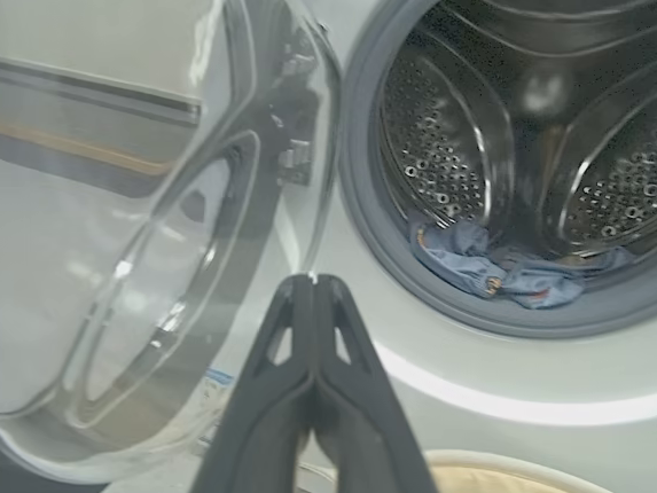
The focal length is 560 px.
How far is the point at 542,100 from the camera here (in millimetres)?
743

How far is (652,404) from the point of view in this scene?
0.474 metres

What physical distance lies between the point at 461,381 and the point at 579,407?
106mm

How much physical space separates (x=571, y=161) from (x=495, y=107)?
125 mm

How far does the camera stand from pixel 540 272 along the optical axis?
0.536m

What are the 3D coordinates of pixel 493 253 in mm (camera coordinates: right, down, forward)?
(164, 8, 558)

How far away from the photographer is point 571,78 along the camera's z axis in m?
0.715

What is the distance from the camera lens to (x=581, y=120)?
72.9 centimetres

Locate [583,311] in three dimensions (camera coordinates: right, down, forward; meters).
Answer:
(0.217, 0.056, 0.479)

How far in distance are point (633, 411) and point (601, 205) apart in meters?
0.359

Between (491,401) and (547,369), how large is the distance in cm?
6.2

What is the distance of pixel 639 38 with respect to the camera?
656 millimetres

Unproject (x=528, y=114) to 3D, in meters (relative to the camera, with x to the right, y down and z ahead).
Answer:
(0.273, -0.181, 0.761)

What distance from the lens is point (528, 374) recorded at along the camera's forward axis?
0.520 meters

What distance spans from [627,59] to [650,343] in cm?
39.1

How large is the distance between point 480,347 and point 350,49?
29.5 cm

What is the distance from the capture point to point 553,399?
518 mm

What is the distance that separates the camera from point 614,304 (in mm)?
466
